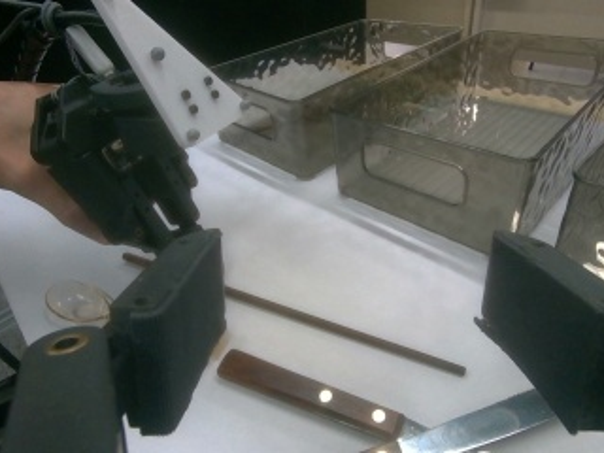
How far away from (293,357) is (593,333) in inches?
7.06

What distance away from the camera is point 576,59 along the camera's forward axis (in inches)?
15.48

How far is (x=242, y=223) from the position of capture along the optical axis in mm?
340

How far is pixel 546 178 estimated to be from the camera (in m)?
0.254

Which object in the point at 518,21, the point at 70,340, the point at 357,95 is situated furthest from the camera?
the point at 518,21

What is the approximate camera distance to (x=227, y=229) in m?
0.336

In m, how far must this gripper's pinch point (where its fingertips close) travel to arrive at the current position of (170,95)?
0.125

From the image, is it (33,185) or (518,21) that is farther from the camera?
(518,21)

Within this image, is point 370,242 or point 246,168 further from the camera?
point 246,168

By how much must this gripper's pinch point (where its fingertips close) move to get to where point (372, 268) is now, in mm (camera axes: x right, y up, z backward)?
(35, -22, -166)

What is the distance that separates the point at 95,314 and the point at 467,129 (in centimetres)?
37.5

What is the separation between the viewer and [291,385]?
0.205 meters

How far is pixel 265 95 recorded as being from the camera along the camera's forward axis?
13.90 inches

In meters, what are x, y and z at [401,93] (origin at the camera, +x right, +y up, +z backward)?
(0.091, 0.122, -0.372)

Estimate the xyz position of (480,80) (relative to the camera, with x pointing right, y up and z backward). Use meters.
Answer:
(0.207, 0.169, -0.466)

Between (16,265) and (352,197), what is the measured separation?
10.80 inches

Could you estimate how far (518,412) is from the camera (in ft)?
0.591

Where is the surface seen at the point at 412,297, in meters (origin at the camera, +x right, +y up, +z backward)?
(0.069, -0.044, -0.253)

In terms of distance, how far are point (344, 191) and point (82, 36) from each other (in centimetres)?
21.1

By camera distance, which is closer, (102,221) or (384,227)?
(102,221)

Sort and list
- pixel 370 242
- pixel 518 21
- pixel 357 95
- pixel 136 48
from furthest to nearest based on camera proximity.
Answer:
pixel 518 21 → pixel 357 95 → pixel 370 242 → pixel 136 48

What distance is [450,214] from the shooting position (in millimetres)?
274

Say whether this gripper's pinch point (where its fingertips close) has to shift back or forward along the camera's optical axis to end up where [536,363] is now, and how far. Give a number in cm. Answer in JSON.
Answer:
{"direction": "back", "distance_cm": 2.9}

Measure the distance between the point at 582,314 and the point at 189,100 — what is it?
7.09 inches

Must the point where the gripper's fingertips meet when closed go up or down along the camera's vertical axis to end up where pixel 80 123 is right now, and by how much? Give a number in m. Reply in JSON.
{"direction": "up", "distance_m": 0.057}

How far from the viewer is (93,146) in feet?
0.683

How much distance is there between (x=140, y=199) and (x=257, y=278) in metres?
0.094
